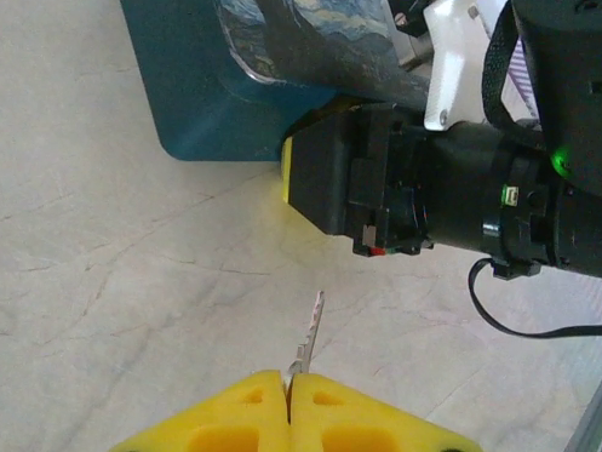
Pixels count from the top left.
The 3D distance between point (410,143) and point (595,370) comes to 396 millimetres.
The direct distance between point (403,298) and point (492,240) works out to 138 millimetres.
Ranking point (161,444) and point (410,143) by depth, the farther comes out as point (410,143).
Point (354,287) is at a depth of 292 millimetres.
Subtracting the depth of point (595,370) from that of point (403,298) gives -149 millimetres.
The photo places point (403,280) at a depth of 327 millimetres.
